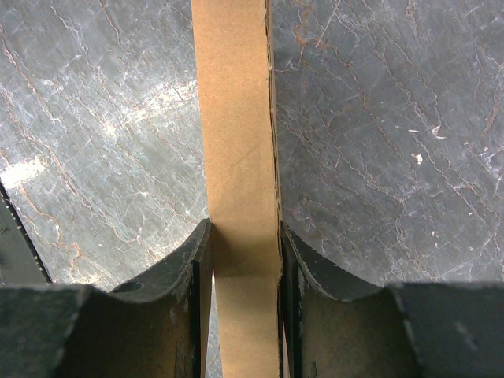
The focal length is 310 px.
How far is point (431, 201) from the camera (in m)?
0.252
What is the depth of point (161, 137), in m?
0.263
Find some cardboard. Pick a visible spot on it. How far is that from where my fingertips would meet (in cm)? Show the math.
Where the fingertips would meet: pixel (245, 227), depth ≈ 14.9 cm
Cardboard: pixel (231, 27), depth ≈ 11.7 cm
Ahead = object depth - fingertip depth = 11.7 - 14.9 = -3.2 cm
Right of the fingertips ≈ -0.5 cm
Down from the fingertips ≈ -8.0 cm
Distance = √(ahead² + right² + down²) = √((-3.2)² + (-0.5)² + (-8.0)²) = 8.6 cm
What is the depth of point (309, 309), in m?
0.075
